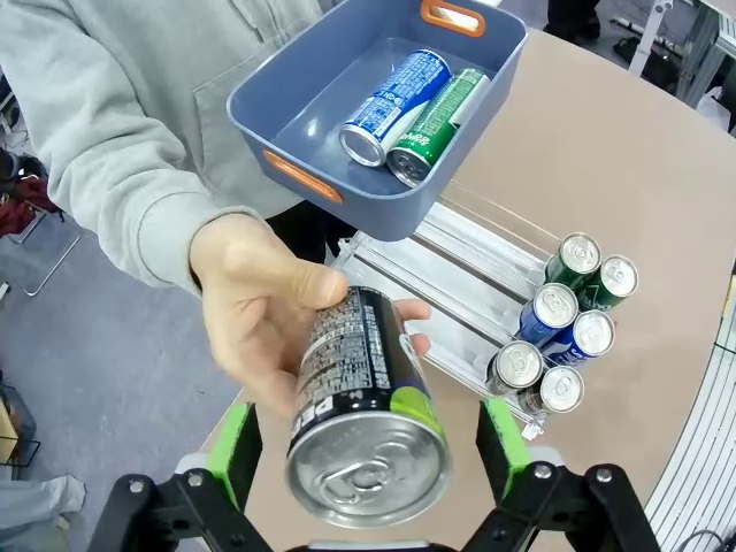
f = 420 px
The distance from the camera to the spot at (x=549, y=152) is 651 mm.
Of the spot at (x=459, y=50) and the spot at (x=697, y=137), the camera is closer to the spot at (x=459, y=50).
The spot at (x=270, y=320) is at a depth of 240 mm.
